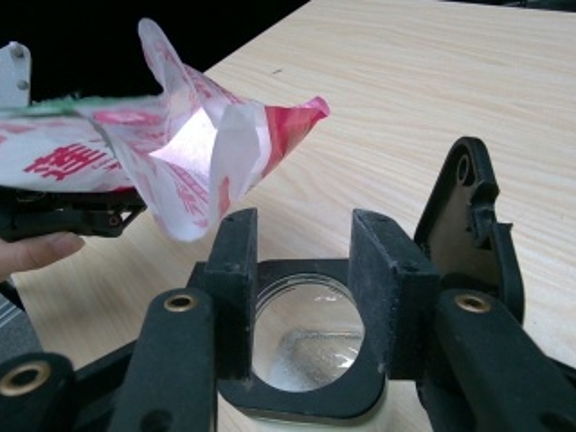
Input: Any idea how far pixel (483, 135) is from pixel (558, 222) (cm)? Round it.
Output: 10 centimeters
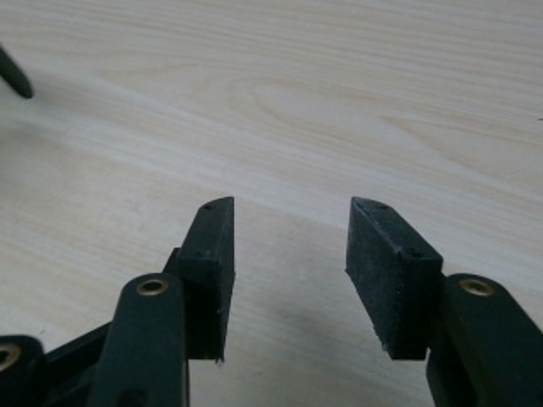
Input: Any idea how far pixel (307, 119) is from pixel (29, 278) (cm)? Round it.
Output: 14 centimeters
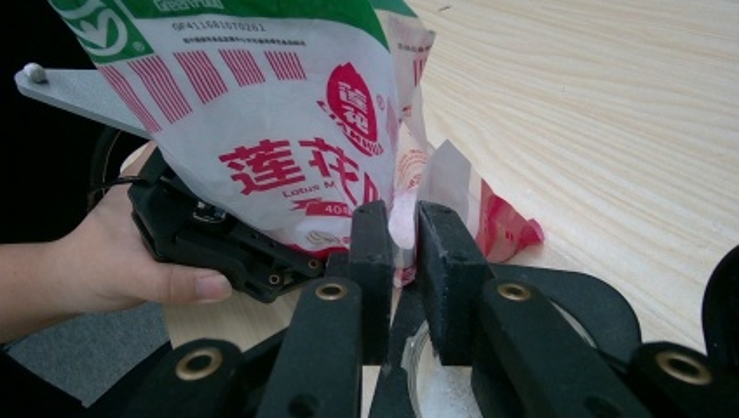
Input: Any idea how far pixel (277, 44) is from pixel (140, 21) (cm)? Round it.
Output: 4 centimeters
